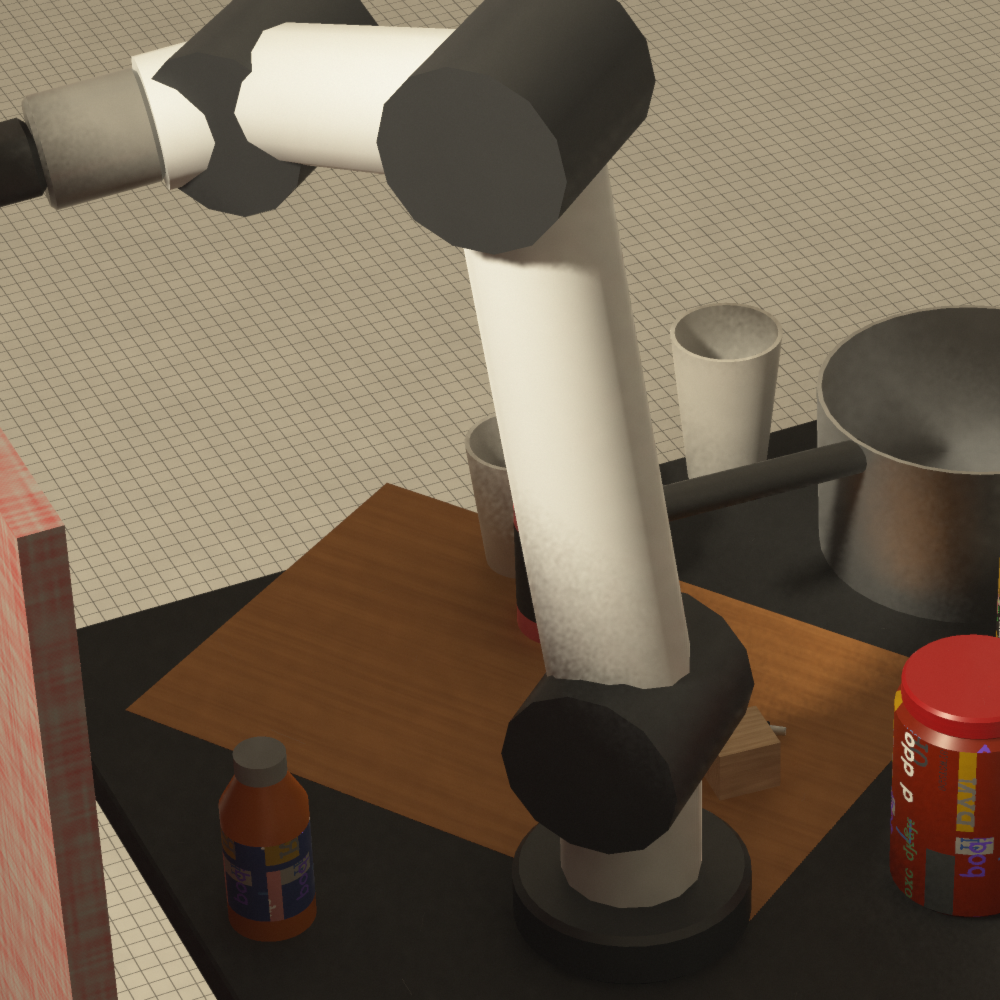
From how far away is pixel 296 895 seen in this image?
226.8cm

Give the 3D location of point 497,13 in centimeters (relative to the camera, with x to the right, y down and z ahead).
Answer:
(-0.1, -24.5, 200.5)

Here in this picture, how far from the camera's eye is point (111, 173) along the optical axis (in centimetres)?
227.5

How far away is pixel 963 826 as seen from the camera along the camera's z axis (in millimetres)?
2233

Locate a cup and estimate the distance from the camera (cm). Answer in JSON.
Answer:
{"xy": [725, 384], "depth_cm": 258.2}

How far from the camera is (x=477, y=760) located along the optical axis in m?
2.412

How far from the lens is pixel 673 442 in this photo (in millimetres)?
4407

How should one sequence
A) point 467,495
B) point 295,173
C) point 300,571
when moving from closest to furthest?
point 295,173 → point 300,571 → point 467,495

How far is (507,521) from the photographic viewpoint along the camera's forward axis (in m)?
2.537

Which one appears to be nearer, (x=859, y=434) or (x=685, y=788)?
(x=685, y=788)

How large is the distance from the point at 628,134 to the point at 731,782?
487 millimetres

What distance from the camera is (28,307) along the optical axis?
4689mm

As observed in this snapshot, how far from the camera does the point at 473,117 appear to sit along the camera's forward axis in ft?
6.459

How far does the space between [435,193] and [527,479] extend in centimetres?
18.1

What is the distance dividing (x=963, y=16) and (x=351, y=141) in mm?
3203

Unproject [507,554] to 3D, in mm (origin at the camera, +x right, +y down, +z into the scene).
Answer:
(5, 35, 2557)

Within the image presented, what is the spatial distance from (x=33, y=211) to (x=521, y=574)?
8.161 ft

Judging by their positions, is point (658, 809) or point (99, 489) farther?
point (99, 489)
